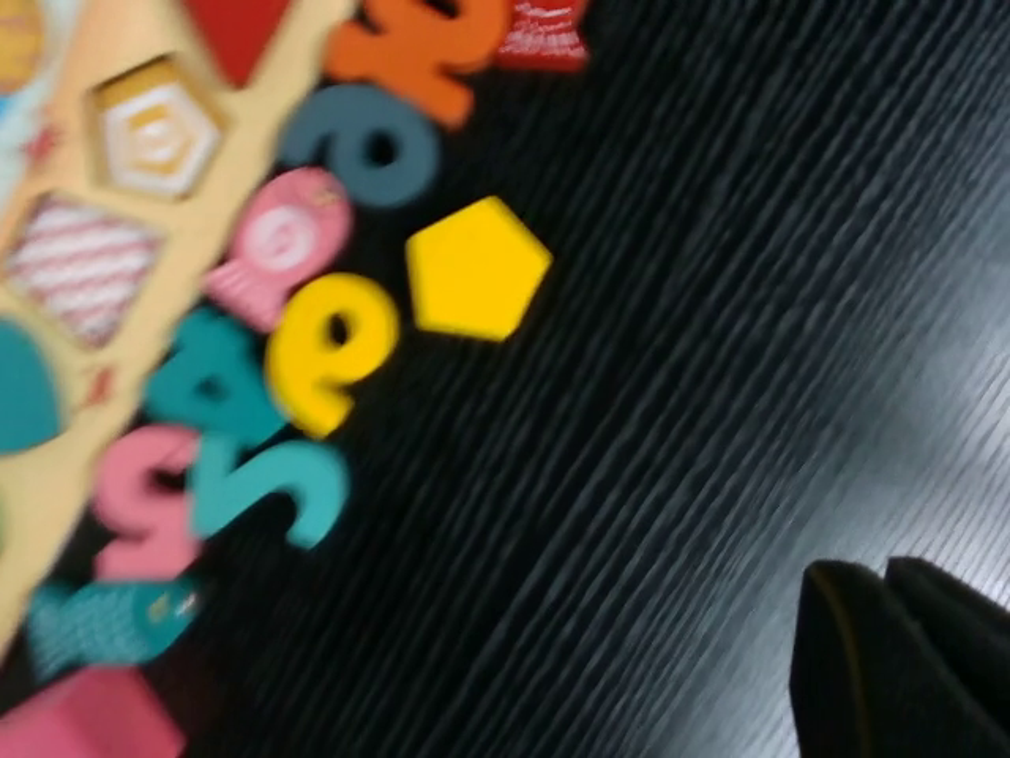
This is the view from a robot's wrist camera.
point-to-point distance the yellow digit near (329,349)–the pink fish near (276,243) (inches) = 1
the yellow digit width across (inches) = 1
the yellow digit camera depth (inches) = 10
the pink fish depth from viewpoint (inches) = 10
